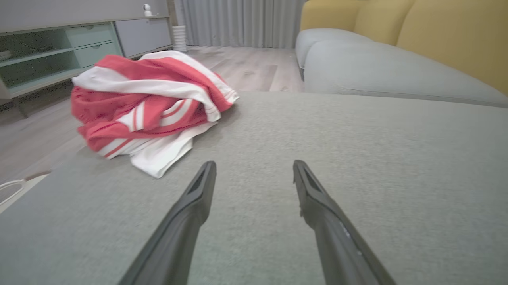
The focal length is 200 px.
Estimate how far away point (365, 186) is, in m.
0.186
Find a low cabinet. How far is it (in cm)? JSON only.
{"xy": [60, 47], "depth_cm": 137.1}
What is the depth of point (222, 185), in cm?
19.3
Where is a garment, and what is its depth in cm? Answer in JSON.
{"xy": [147, 103], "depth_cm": 23.6}
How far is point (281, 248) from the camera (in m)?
0.147
